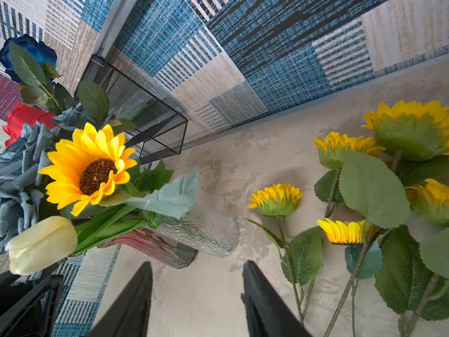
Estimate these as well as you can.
How far away along the pointing direction is the cream tulip from the gripper fingertips (centimetres)? Round it. Digits only.
4

How far away along the pointing direction is the smaller sunflower at column 336, row 144 from the gripper fingertips (centimetres)? Round it. Digits only.
20

In this picture, the smaller sunflower at column 336, row 144 is left of the gripper or right?
right

From the wrist camera view, is the cream tulip on the gripper's left side?
Yep.

